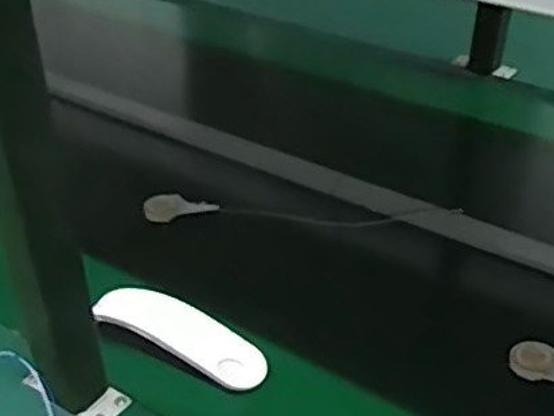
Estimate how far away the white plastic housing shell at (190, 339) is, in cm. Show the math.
Endpoints: (103, 294), (265, 379)
Real span ≈ 17.3 cm
Span in the image = sqrt((265 - 103)^2 + (379 - 294)^2) = 183 px
Focal length ≈ 760 px
Depth = focal length * real span / span in the image = 760 * 17.3 / 183 = 71.8 cm
